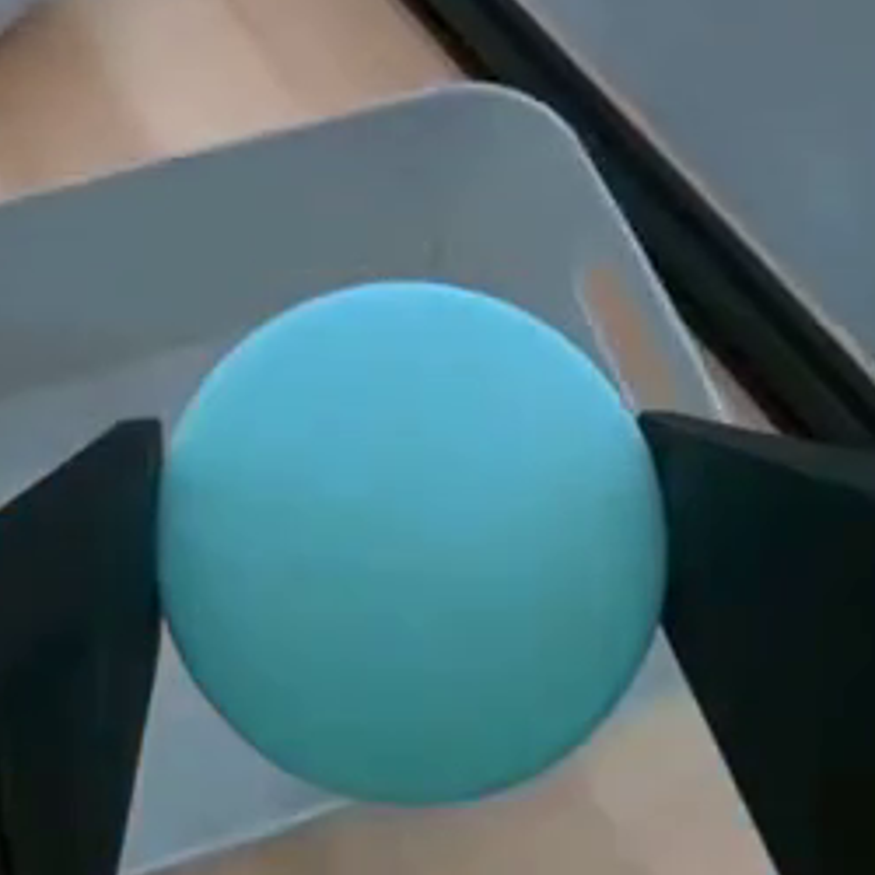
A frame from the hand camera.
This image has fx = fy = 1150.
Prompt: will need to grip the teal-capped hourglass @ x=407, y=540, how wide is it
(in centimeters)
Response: 4.2 centimeters

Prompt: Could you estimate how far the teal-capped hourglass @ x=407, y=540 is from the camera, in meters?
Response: 0.095 meters

